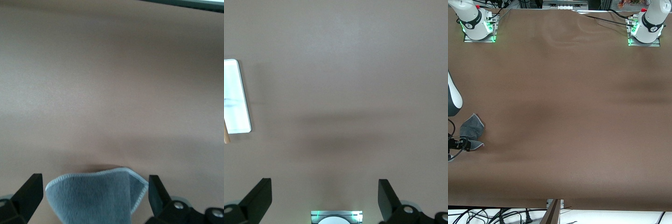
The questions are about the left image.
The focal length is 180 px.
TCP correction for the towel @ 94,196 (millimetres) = 6 left, 44 down
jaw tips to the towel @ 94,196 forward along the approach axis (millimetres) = 44
